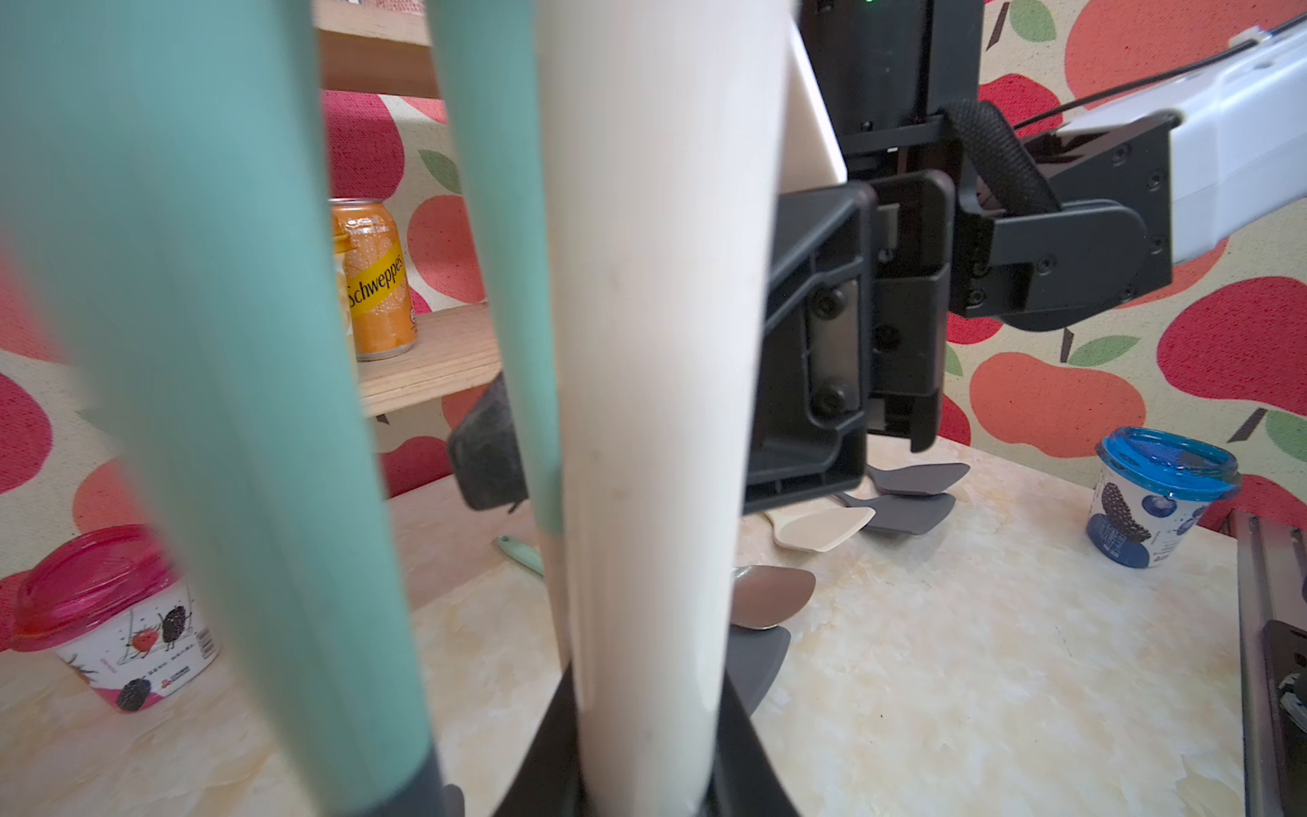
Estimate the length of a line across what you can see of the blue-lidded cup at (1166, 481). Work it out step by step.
Real span ≈ 12.3 cm
Opposite edges: (1156, 564), (1172, 434)
Span in the image = √((1172 - 1156)² + (564 - 434)²) = 131 px
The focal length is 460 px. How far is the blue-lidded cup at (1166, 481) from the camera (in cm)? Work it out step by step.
Distance from the camera = focal length · real span / span in the image = 460 · 12.3 / 131 = 43.2 cm
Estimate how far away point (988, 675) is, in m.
0.366
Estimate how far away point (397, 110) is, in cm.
51.1
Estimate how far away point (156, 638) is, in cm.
33.8
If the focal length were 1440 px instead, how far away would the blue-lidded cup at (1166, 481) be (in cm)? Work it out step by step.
Distance from the camera = focal length · real span / span in the image = 1440 · 12.3 / 131 = 135.2 cm
